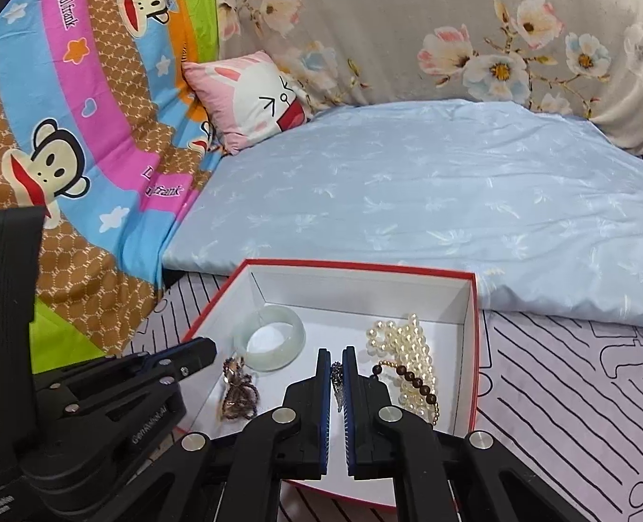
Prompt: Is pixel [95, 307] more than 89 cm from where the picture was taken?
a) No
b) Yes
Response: a) No

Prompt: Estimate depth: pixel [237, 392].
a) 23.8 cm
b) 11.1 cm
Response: a) 23.8 cm

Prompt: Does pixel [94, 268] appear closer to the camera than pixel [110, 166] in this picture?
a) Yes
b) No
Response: a) Yes

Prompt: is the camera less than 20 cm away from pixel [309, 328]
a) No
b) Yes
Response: a) No

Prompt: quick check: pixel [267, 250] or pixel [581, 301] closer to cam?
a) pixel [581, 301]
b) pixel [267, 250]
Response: a) pixel [581, 301]

